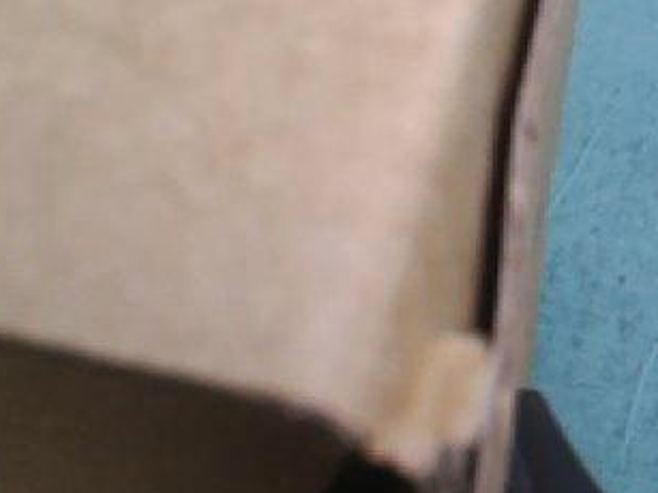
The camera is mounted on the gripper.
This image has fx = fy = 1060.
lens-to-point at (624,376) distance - 259 millimeters
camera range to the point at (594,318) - 264 millimeters
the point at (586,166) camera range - 274 millimeters
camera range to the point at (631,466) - 254 millimeters
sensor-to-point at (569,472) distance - 97 millimeters
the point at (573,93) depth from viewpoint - 279 millimeters
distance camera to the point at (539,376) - 262 millimeters
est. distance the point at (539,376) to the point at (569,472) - 168 millimeters
